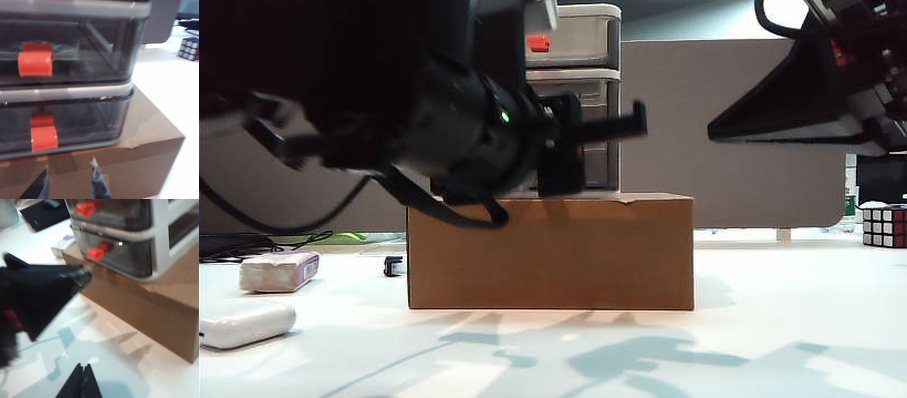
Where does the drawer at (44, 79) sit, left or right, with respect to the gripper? Left, that's it.
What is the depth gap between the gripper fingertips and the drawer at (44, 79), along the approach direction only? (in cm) 4.5 cm more.
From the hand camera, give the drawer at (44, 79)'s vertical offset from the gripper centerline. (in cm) Offset is 3.3 cm up.
